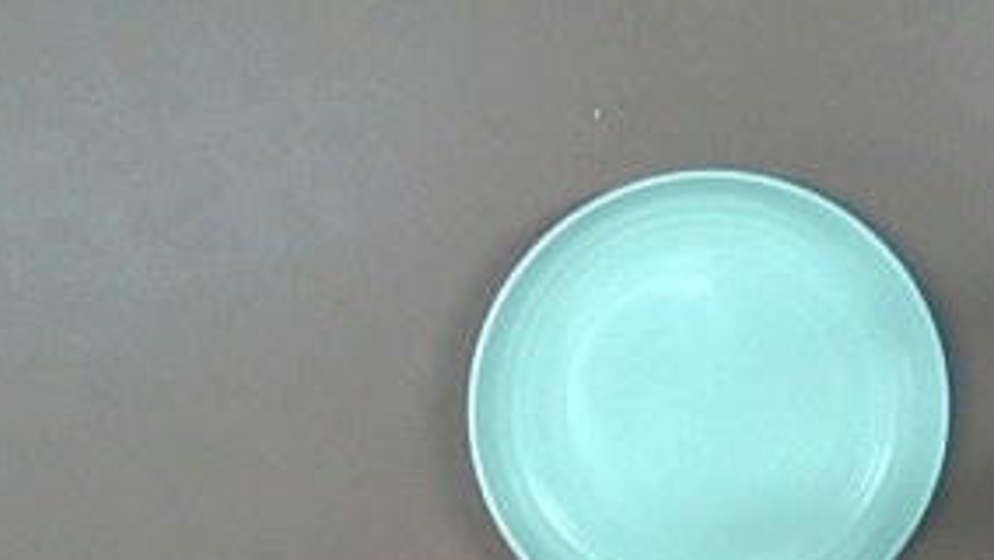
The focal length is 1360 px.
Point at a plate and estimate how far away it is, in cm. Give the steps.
Position in the image: (708, 369)
Edges: (470, 409), (946, 409)
Size in the image = 946 - 470 = 476 px
Actual size ~ 18.4 cm
Distance from the camera = focal length * actual size / size in the image = 1360 * 18.4 / 476 = 52.6 cm
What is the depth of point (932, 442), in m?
0.525
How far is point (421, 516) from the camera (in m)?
0.553
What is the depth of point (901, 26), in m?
0.517
